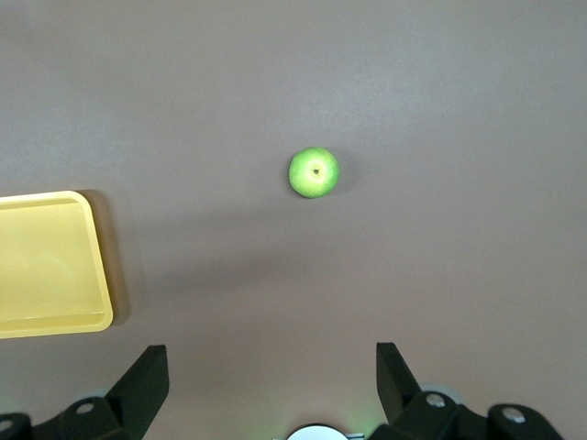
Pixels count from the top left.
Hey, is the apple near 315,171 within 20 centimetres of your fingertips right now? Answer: No.
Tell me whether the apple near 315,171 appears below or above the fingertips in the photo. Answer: Above.
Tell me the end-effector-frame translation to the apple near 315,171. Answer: Right 4.4 centimetres, then up 9.1 centimetres, then forward 38.8 centimetres.
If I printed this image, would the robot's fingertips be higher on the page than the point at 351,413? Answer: Yes.
